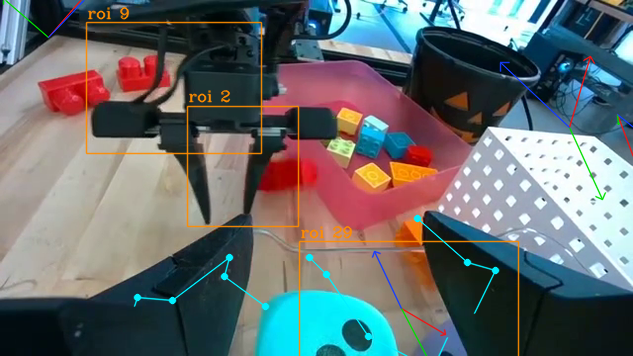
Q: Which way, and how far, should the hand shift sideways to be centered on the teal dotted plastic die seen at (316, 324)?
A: Left: 1.0 cm.
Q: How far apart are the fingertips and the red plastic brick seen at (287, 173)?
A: 25.5 cm.
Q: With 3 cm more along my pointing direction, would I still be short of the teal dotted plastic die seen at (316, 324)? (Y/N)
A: Y.
